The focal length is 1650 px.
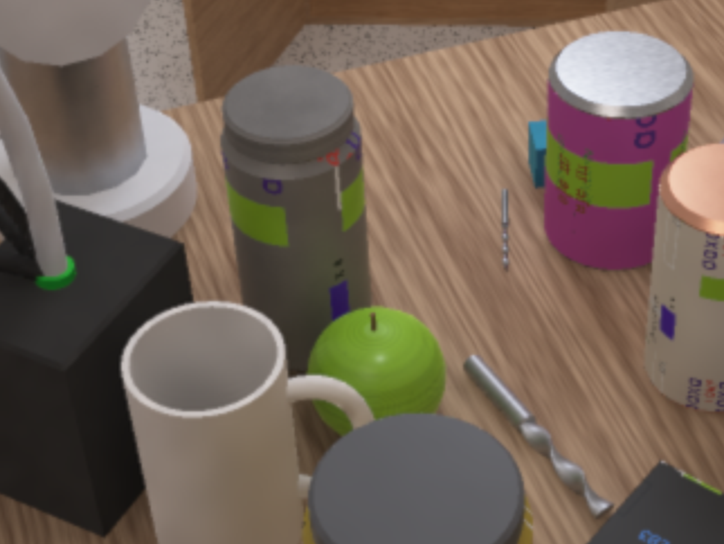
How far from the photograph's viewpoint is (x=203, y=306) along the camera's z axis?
71.9 cm

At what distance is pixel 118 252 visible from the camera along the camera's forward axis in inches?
29.27

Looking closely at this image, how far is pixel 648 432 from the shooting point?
31.39 inches

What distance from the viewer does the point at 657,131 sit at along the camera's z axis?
2.692ft

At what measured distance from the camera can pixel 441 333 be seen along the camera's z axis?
2.808 ft

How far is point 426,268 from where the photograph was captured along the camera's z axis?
89.4cm

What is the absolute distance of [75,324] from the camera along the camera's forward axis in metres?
0.710

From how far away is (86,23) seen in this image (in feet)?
2.678
